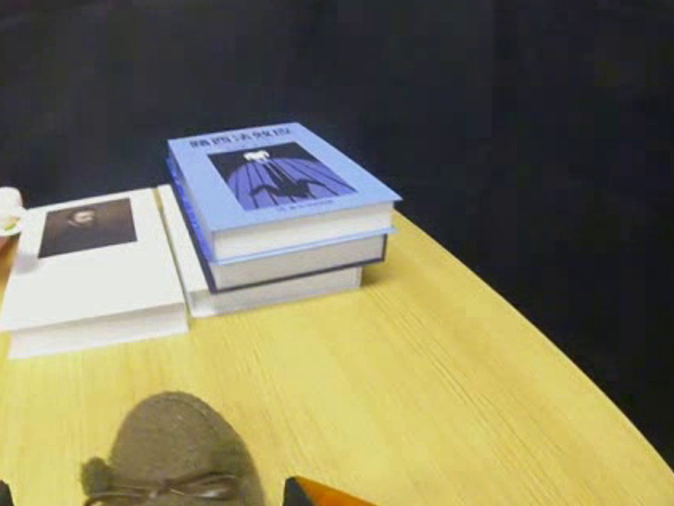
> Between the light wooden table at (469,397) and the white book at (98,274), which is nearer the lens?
the light wooden table
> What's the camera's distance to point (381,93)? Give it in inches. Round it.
approx. 33 in
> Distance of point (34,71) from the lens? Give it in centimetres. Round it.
approx. 60 cm
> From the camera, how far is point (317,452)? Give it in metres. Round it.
approx. 0.31 m
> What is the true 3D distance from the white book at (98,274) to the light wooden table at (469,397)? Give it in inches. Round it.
approx. 13 in
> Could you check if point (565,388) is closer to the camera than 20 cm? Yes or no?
no
